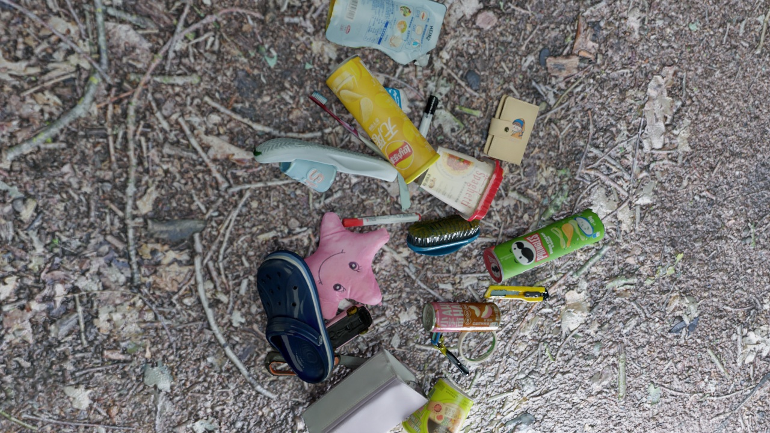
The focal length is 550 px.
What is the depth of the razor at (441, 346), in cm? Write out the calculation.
Edges: (433, 332), (464, 374)
Real size parallel to the image plane ≈ 10.6 cm
Apparent size = √((464 − 433)² + (374 − 332)²) = 52 px
Depth = focal length × real size / apparent size = 550 × 10.6 / 52 = 112.1 cm
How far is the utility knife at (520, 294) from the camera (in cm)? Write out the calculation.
Edges: (485, 292), (549, 294)
Real size parallel to the image plane ≈ 13.1 cm
Apparent size = √((549 − 485)² + (294 − 292)²) = 64 px
Depth = focal length × real size / apparent size = 550 × 13.1 / 64 = 112.6 cm
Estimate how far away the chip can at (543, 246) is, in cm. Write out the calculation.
Edges: (486, 268), (600, 219)
Real size parallel to the image plane ≈ 24.3 cm
Apparent size = √((600 − 486)² + (268 − 219)²) = 124 px
Depth = focal length × real size / apparent size = 550 × 24.3 / 124 = 107.8 cm
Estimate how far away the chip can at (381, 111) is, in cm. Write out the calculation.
Edges: (338, 65), (425, 171)
Real size parallel to the image plane ≈ 22.0 cm
Apparent size = √((425 − 338)² + (171 − 65)²) = 137 px
Depth = focal length × real size / apparent size = 550 × 22.0 / 137 = 88.3 cm
